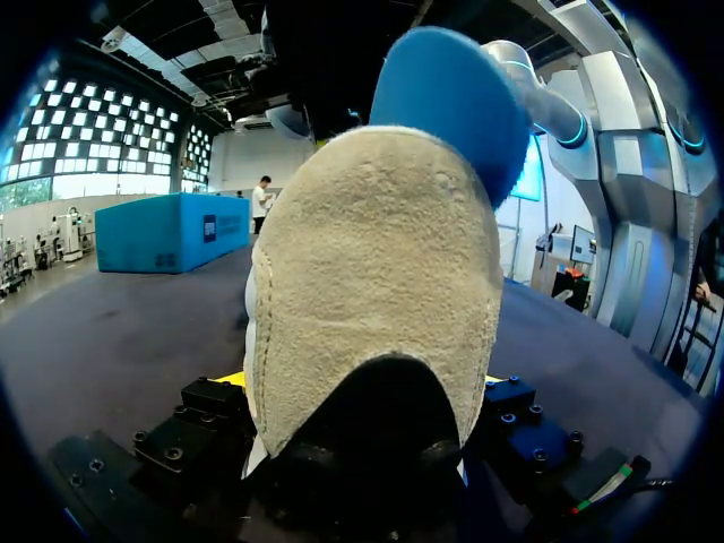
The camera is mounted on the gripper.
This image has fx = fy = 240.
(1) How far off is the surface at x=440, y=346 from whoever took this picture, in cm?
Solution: ~5.1 cm
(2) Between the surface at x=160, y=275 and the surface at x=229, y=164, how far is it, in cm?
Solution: ~637.6 cm
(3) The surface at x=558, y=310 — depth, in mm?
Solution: ~272 mm
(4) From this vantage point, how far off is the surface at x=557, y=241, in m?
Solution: ~2.132 m
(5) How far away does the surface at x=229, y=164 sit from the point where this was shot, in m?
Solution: ~5.074 m
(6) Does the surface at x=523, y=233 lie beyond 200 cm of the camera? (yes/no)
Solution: yes
